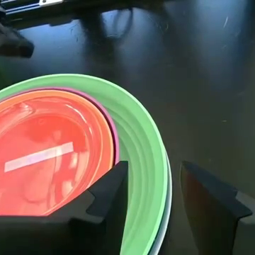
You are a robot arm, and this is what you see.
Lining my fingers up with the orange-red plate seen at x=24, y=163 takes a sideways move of 130 millimetres to the left.
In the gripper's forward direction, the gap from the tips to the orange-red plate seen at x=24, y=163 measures 127 millimetres.
